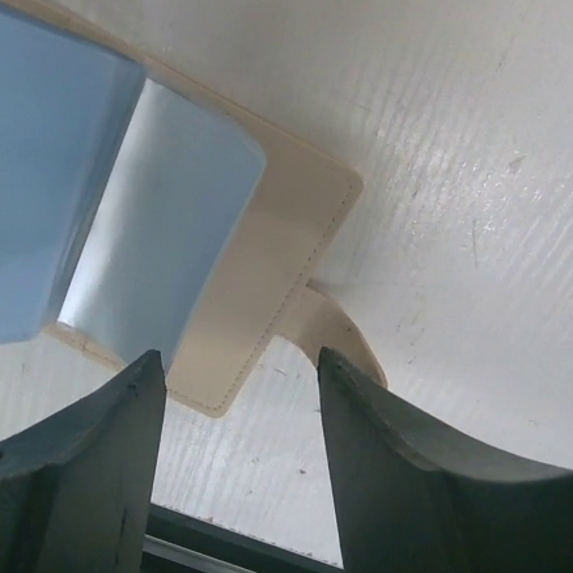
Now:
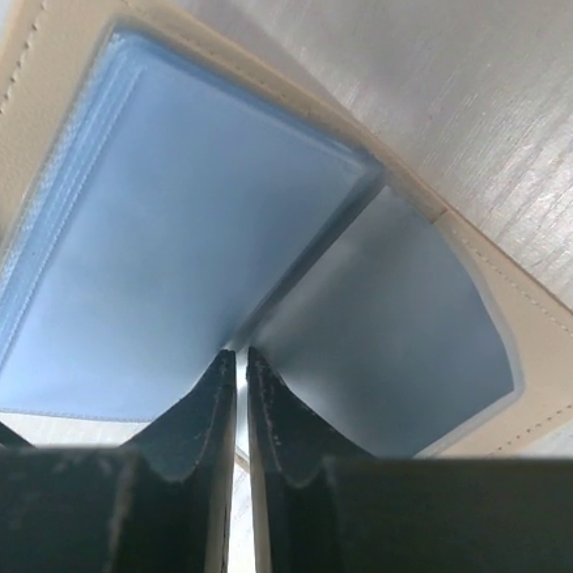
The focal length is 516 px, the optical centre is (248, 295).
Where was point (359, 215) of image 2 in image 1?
[139, 113]
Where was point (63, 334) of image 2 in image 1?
out of view
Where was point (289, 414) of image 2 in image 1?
on the gripper
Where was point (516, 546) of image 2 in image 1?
on the gripper
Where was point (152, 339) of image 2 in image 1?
out of view
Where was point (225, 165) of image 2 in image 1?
out of view
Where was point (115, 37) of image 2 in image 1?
out of view
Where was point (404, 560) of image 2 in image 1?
on the gripper
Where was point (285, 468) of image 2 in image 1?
on the gripper
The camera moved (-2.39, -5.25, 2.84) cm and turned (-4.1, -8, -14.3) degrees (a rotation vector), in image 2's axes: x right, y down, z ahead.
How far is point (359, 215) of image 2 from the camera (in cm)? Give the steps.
Same point in image 1: (139, 113)
Lens distortion: small
Corrected for the turn = (139, 113) rotated by (4.1, 8, 14.3) degrees = (263, 61)
Shift in y = 61 - 215 = -154 px
Pixels from centre = 61 - 295 = -234 px
Depth = (focal length * move down - pixels from centre * move ahead) / shift = (516 * (-5.25) - (-234) * 2.84) / (-154) = (-2709 - (-664.56)) / (-154) = -2044.44 / (-154) = 13.3 cm
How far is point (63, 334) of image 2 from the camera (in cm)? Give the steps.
Same point in image 1: out of view, so can't triangulate
Depth ≈ 11.6 cm
